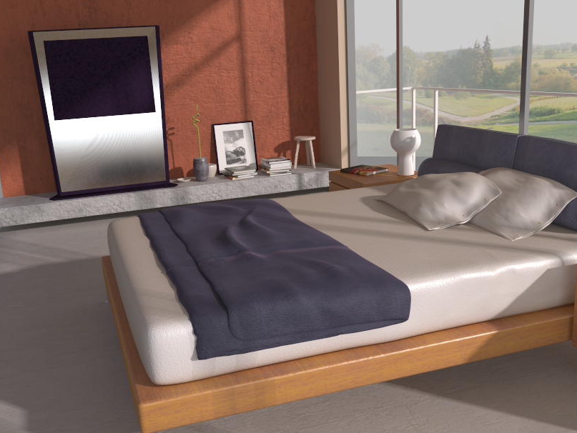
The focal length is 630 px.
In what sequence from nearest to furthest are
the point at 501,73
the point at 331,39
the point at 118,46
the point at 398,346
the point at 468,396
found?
1. the point at 398,346
2. the point at 468,396
3. the point at 118,46
4. the point at 331,39
5. the point at 501,73

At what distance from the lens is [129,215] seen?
646 cm

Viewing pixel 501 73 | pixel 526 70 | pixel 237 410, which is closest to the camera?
pixel 237 410

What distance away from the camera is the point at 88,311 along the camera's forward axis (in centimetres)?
395

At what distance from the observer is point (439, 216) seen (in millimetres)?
3407

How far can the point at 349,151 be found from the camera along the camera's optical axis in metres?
6.89

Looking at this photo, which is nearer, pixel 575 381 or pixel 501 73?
pixel 575 381

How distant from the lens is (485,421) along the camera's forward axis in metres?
2.60

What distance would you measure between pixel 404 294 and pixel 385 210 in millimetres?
1269

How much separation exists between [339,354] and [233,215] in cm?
136

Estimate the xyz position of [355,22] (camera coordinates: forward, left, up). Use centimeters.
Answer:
(2311, -242, 700)

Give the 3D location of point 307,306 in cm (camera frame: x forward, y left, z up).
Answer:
(242, -7, -35)

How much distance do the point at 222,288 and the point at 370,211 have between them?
4.82ft

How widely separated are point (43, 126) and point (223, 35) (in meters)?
2.10

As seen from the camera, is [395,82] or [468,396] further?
[395,82]

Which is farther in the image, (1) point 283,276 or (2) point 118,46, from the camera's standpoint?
(2) point 118,46

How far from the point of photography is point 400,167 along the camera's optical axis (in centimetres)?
481

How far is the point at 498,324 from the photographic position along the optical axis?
9.10 ft

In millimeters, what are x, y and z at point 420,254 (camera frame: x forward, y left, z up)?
(2926, -600, -175)

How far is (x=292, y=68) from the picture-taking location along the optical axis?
23.2ft

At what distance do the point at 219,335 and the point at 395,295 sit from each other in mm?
720

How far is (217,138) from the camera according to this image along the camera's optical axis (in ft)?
22.7

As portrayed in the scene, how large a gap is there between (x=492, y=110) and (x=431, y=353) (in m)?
21.1
